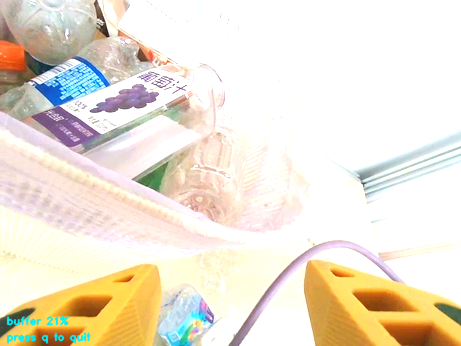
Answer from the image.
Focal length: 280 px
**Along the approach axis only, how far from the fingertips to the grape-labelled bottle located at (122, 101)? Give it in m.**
around 0.113 m

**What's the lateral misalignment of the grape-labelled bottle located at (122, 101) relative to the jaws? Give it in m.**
left by 0.070 m

